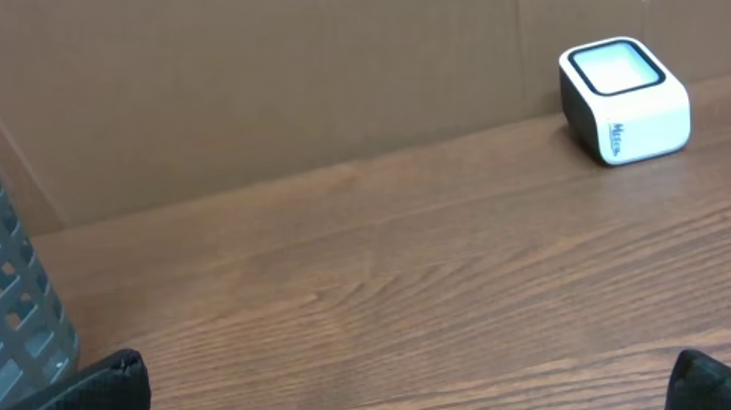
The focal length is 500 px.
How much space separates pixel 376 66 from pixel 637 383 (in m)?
0.436

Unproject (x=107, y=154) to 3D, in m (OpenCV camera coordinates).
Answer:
(-0.324, -0.064, 0.642)

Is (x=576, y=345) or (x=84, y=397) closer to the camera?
(x=84, y=397)

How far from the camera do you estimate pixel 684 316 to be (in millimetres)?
292

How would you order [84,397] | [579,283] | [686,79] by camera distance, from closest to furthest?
1. [84,397]
2. [579,283]
3. [686,79]

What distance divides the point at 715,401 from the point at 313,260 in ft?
1.301

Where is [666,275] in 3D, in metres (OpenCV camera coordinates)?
(0.208, 0.049, 0.325)

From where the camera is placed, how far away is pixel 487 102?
599 millimetres

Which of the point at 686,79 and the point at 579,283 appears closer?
the point at 579,283

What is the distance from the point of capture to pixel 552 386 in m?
0.276

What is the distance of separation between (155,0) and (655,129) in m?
0.534

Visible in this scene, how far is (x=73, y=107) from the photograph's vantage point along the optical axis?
61.4 cm

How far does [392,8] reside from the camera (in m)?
0.550

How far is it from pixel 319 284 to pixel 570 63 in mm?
334

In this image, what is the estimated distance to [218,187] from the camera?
2.166 ft

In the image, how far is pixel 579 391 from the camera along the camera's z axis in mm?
269

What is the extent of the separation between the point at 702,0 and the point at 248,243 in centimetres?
57.9

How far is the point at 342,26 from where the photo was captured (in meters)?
0.562

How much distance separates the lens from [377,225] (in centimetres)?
47.7

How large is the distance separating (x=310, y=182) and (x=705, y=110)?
45.3 cm

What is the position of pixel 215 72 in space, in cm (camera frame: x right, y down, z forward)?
(-17.5, -15.6, 58.9)

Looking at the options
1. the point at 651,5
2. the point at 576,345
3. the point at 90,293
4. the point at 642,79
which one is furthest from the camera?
the point at 651,5

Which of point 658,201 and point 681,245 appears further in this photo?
point 658,201
